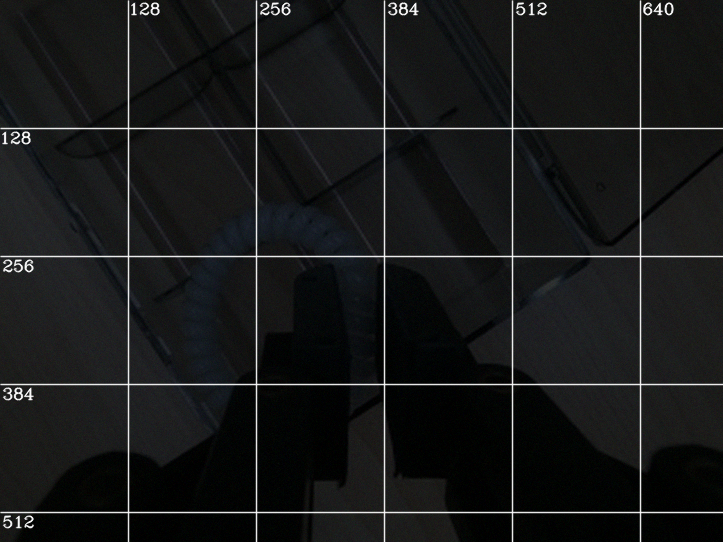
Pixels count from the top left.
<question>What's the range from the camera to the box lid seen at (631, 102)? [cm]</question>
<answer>20.4cm</answer>
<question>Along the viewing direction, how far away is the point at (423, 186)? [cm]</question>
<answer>19.2cm</answer>
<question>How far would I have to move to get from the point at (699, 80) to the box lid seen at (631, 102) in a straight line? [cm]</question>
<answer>2.9cm</answer>
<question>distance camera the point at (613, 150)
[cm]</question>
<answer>20.3cm</answer>
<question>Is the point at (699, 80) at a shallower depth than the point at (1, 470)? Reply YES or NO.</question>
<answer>NO</answer>
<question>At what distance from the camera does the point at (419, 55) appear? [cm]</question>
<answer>18.9cm</answer>
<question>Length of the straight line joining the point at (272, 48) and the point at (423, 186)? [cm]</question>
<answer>7.7cm</answer>
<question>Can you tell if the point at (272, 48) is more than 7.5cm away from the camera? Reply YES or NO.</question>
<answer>YES</answer>
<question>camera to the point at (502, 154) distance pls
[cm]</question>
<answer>19.5cm</answer>
